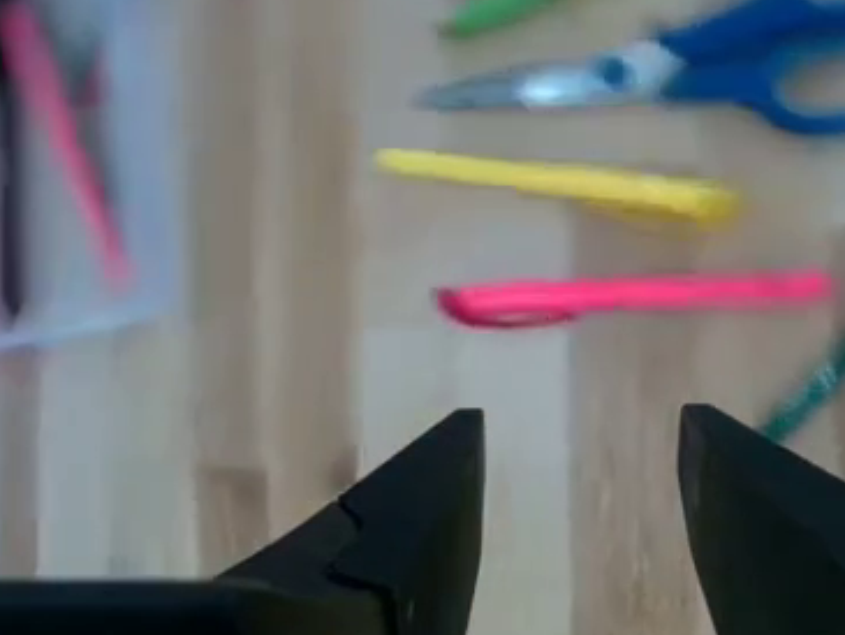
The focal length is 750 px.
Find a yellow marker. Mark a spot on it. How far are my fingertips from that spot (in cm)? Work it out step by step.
Where the fingertips would meet: at (586, 444), depth ≈ 11.0 cm
Yellow marker: at (559, 186), depth ≈ 26.9 cm
Forward = object depth − fingertip depth = 26.9 − 11.0 = 15.9 cm
Right of the fingertips ≈ 0.5 cm
Down from the fingertips ≈ -6.4 cm
Total distance = √(forward² + right² + down²) = √(15.9² + 0.5² + (-6.4)²) = 17.1 cm
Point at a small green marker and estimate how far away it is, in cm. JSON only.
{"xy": [825, 374], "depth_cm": 24.4}
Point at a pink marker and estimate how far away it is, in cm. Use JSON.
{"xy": [628, 300], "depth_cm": 26.2}
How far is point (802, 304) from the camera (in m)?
0.249
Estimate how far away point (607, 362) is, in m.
0.270
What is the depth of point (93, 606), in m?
0.035
